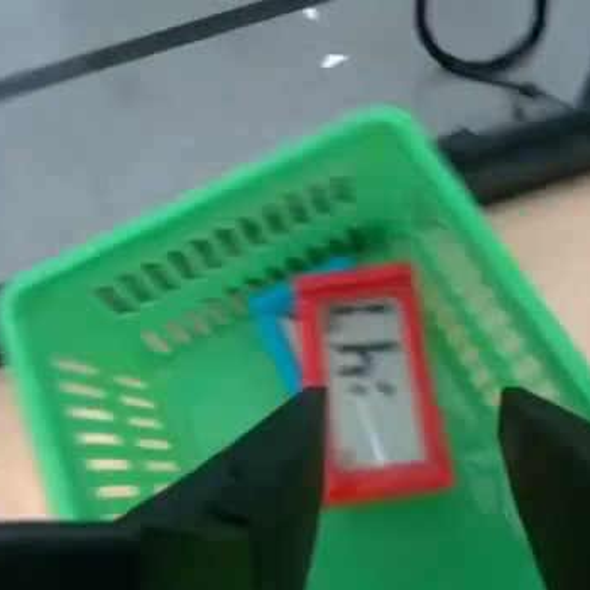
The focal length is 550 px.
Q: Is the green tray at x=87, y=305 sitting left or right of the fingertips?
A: Left.
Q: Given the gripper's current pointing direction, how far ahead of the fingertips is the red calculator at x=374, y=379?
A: About 3.5 cm.
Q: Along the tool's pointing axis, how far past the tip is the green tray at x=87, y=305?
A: About 4.1 cm.
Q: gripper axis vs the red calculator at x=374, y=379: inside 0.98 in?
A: Yes.
